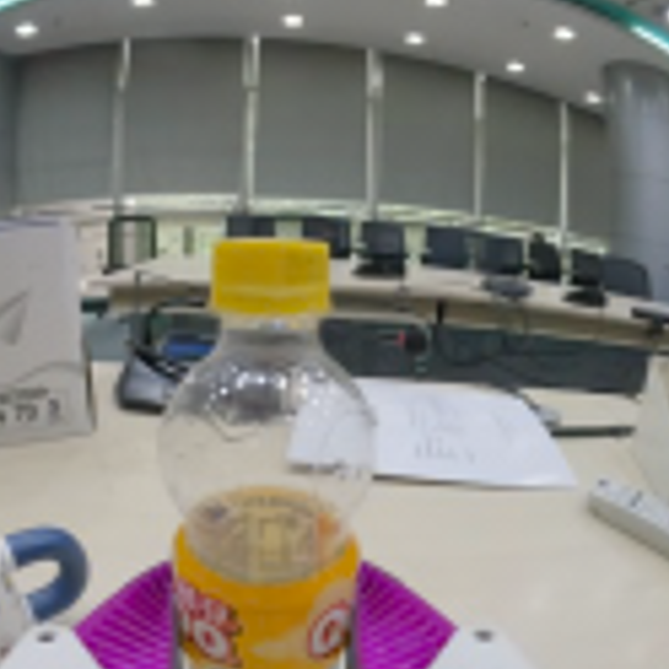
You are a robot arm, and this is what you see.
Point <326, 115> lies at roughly 4.78 m from the camera.
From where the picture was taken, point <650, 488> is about 0.40 m away.
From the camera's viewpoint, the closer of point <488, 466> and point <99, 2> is point <488, 466>.
